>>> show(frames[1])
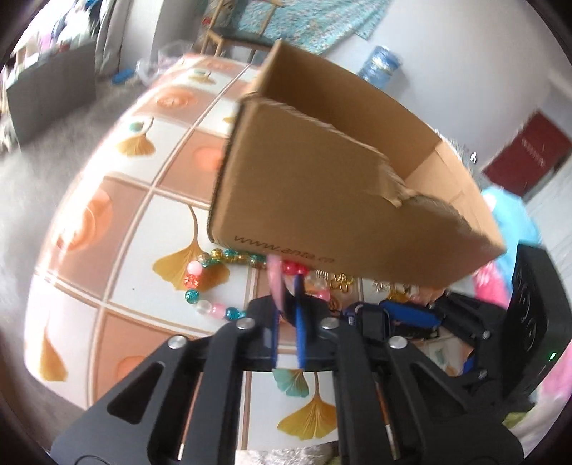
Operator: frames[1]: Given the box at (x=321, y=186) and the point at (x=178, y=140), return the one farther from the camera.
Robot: point at (x=178, y=140)
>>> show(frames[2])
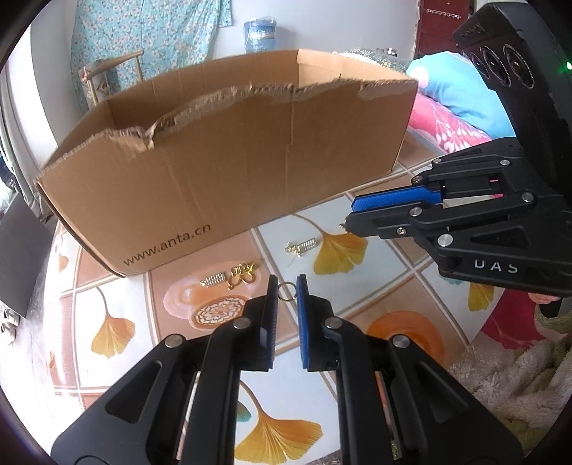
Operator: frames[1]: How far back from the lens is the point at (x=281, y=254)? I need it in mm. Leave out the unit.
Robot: 157
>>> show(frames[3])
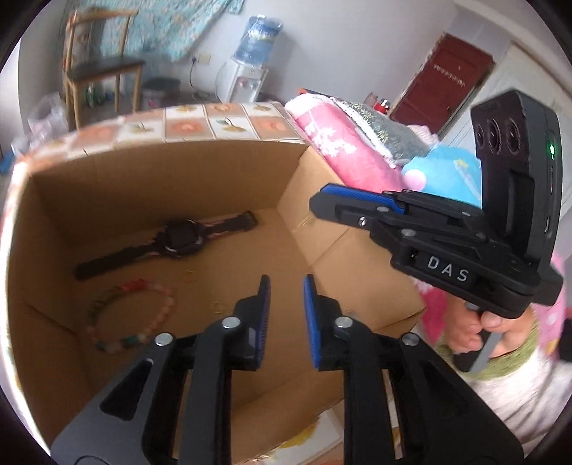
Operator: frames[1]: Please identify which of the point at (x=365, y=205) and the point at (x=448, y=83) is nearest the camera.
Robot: point at (x=365, y=205)
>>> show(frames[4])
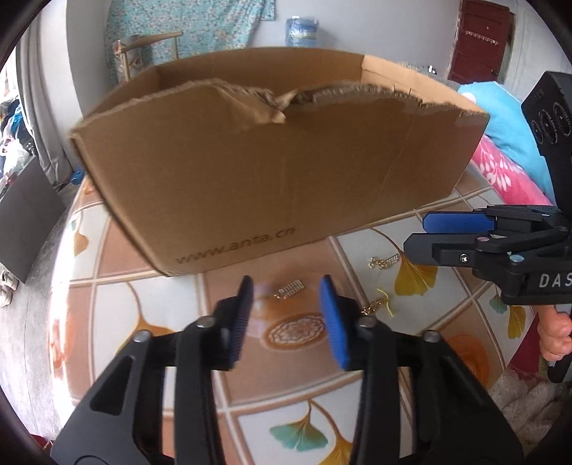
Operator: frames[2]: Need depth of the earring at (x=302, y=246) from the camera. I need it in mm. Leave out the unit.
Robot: 168
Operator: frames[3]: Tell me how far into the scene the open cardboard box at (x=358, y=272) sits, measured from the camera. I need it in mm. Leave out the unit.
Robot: 214
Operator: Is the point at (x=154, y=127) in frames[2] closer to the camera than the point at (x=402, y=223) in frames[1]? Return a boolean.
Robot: true
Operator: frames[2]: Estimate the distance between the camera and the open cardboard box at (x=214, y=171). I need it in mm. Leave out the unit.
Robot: 125
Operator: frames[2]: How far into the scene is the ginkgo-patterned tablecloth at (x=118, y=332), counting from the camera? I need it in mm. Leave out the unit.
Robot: 116
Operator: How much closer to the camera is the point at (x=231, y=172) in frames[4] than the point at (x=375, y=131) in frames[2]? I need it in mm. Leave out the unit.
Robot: 82
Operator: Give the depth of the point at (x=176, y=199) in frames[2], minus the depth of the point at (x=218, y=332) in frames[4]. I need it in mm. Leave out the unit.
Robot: 52
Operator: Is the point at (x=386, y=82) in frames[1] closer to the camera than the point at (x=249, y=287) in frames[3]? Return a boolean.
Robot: false
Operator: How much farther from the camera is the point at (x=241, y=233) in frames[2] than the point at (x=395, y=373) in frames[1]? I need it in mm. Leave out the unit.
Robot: 128
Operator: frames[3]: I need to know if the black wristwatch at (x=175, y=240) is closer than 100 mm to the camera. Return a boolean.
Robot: false
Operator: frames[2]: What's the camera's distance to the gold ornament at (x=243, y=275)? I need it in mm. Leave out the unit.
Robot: 154
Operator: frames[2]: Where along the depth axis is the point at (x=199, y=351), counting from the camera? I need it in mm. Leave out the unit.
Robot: 67
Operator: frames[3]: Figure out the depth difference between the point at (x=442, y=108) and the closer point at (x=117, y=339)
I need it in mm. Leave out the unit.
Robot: 1690
